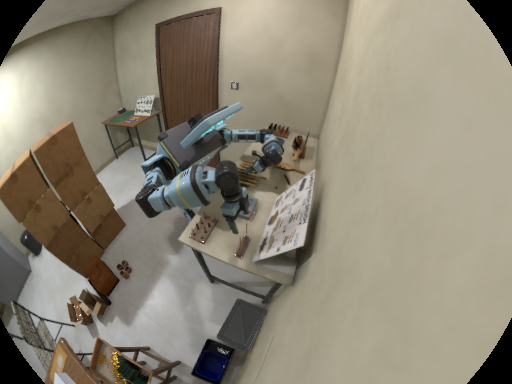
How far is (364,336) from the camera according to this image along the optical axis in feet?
0.396

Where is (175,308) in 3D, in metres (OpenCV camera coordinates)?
(-0.673, 0.974, 1.095)

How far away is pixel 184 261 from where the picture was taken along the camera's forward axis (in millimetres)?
1423

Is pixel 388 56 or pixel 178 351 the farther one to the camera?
pixel 178 351

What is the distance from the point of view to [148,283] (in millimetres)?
1199

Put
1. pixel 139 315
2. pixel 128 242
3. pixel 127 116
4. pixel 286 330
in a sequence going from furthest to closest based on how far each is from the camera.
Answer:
1. pixel 127 116
2. pixel 128 242
3. pixel 139 315
4. pixel 286 330

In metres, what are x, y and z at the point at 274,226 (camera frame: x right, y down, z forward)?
(0.083, 0.154, 0.755)

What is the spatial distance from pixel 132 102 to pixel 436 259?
3404 mm

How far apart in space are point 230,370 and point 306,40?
108.17 inches

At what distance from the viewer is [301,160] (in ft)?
4.297

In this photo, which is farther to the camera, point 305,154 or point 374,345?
point 305,154

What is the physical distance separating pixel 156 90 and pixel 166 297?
8.269 ft

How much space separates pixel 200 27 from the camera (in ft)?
3.731

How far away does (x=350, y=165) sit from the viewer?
42.7 centimetres

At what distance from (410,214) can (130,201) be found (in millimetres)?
2497

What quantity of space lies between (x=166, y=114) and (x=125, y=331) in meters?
2.624

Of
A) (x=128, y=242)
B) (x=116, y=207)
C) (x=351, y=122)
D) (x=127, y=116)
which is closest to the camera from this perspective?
(x=351, y=122)

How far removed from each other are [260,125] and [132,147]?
2746 mm

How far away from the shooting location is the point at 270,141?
0.946 m

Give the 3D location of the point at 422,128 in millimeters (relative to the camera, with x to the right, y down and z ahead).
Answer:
(206, -79, 130)

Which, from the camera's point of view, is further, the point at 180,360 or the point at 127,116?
the point at 127,116

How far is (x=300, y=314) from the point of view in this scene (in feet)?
1.268

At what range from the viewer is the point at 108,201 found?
1.279 m
